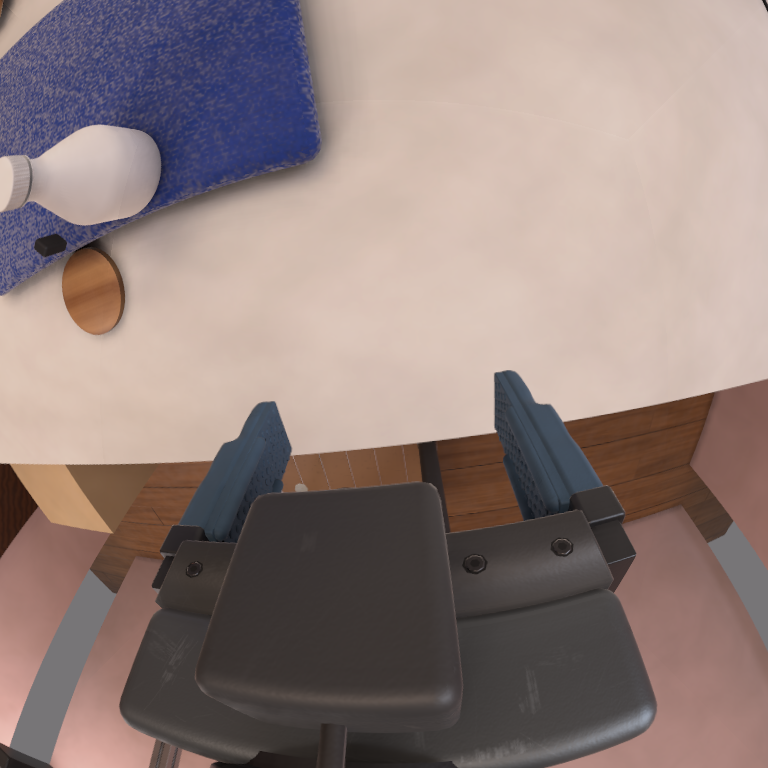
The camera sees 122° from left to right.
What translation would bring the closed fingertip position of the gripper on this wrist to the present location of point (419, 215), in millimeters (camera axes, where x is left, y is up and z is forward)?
(-29, 154, 121)

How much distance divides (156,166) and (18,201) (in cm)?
12.4

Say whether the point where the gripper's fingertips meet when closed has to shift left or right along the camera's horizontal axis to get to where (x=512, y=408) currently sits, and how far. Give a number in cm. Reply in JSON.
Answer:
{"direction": "right", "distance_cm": 4.4}

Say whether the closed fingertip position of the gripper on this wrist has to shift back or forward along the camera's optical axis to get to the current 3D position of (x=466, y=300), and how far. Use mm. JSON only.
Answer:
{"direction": "forward", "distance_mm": 156}

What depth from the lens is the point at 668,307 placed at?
30.6cm

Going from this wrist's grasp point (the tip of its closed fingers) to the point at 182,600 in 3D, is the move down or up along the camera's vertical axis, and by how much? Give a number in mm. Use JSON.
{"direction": "down", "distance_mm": 33}

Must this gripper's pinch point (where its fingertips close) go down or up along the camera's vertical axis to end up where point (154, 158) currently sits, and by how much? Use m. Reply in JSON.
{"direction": "up", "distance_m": 0.191}

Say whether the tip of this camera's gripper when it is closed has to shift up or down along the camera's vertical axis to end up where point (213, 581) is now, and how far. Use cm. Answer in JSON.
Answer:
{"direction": "down", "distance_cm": 2.9}

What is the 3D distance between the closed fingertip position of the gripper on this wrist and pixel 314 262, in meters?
0.19

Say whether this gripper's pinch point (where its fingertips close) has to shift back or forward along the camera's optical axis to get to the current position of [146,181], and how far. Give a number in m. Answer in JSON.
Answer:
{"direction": "forward", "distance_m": 0.050}

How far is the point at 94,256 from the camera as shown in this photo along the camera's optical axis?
274mm

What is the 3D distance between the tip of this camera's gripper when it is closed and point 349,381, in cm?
20.0

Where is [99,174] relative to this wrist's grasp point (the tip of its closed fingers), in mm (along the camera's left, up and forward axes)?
(191, 153, 2)

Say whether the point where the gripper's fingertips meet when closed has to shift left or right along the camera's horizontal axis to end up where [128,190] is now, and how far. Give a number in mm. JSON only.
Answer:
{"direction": "left", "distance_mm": 189}

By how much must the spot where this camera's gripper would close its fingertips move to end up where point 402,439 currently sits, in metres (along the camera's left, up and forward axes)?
(-0.019, -0.047, 0.229)

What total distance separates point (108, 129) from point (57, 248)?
9.7cm

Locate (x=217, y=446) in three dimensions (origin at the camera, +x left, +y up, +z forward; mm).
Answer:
(199, -75, 397)

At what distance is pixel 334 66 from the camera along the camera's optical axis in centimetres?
21.5

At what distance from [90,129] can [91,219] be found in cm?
6.9

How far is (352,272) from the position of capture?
0.30 meters
